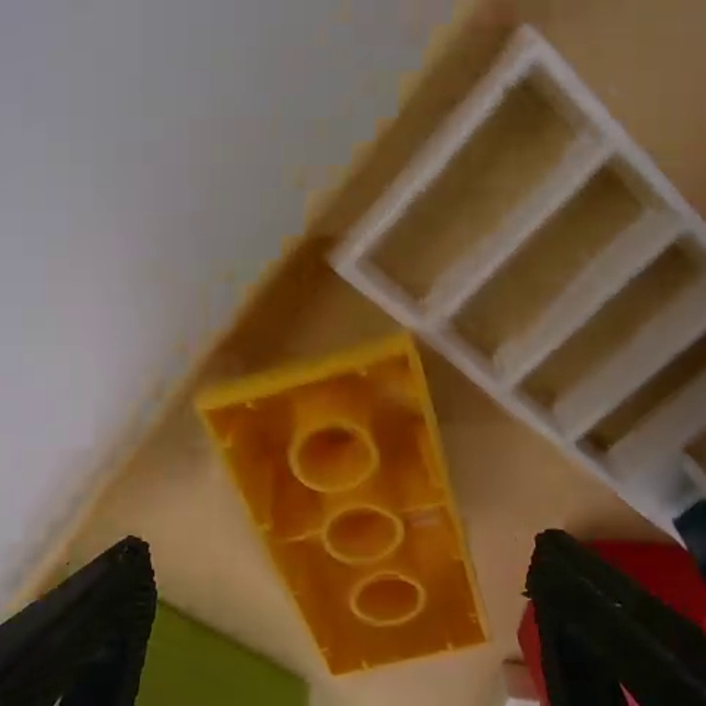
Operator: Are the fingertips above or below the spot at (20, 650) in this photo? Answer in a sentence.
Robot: In the photo, the fingertips are above the spot at (20, 650).
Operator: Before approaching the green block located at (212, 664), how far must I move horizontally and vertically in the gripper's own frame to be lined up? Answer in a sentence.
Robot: Move the gripper 3.1 cm to the left and 5.1 cm down.
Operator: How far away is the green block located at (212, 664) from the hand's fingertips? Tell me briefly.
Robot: I'd put it at 6.3 cm.
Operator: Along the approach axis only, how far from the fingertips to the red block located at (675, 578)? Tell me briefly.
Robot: About 2.0 cm.
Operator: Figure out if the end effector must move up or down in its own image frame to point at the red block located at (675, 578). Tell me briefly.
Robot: Down, in its own frame.
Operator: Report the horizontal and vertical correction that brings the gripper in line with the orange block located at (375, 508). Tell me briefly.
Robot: Roughly 0.5 cm to the right and 0.9 cm up.
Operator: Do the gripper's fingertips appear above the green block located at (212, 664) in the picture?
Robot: Yes.
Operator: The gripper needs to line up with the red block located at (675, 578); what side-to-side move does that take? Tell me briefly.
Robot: Looks like 7.3 cm to the right.
